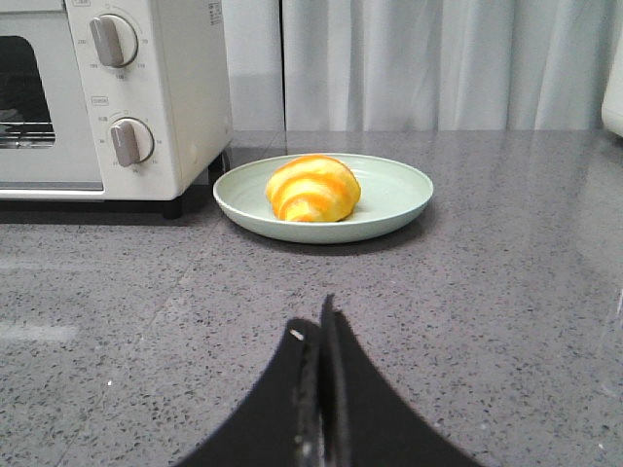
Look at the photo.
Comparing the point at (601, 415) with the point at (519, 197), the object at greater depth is the point at (519, 197).
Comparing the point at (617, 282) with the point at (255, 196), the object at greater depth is the point at (255, 196).
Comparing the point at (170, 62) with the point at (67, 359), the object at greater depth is the point at (170, 62).
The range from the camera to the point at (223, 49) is 52.2 centimeters.
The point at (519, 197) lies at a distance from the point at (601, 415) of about 28.6 centimeters.
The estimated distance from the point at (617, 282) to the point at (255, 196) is 30.2 centimeters.
